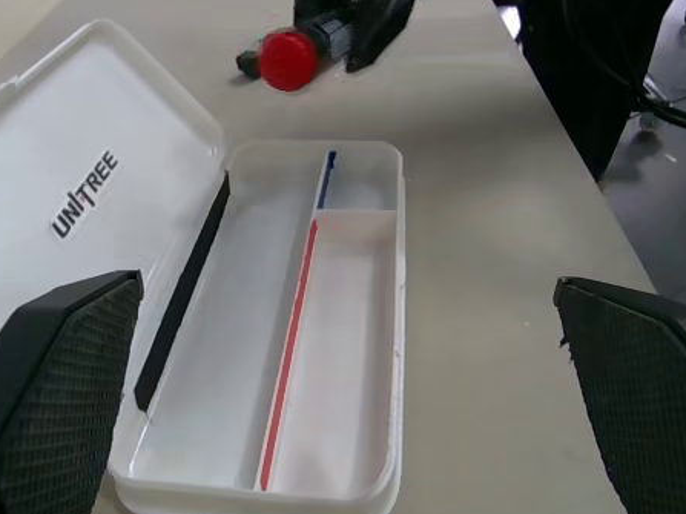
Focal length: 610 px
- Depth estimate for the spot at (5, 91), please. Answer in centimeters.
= 21.0
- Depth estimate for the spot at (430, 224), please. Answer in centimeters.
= 29.1
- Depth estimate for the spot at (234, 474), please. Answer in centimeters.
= 18.5
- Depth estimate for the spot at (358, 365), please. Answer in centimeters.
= 21.9
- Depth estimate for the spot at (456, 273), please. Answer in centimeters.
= 26.4
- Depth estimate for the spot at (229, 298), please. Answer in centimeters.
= 24.7
